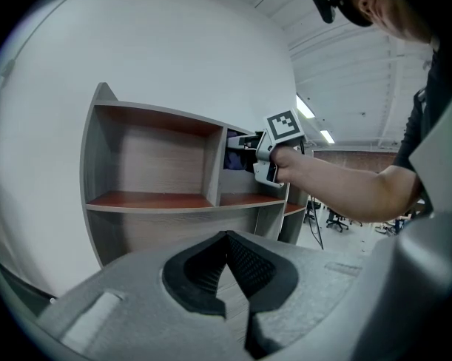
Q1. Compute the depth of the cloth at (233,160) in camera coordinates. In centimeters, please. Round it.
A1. Approximately 28 cm.

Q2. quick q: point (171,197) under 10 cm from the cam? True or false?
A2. False.

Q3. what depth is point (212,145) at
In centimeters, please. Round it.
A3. Approximately 32 cm.

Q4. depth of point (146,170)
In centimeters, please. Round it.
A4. Approximately 30 cm.

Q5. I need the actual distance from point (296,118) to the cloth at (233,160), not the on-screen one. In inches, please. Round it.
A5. Approximately 7 in.

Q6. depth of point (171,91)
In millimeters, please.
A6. Approximately 295 mm.

